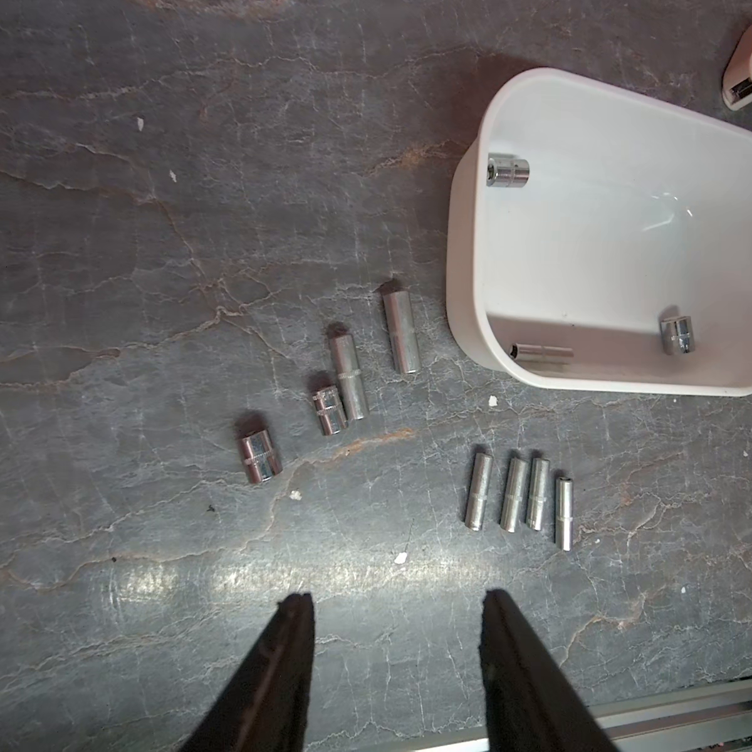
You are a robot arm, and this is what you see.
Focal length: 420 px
[request] What is the remaining forward travel for the fingers to reach the short socket located at (260, 458) (mm)? No need to be exact. Leave out the unit.
[reply] 122
